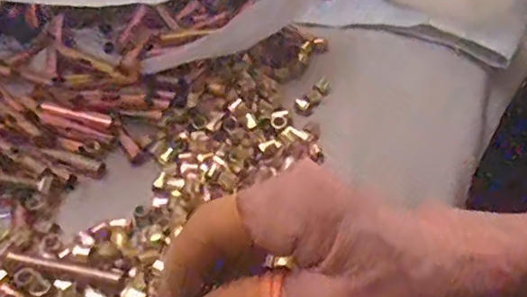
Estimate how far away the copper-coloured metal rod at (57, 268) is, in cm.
27.7
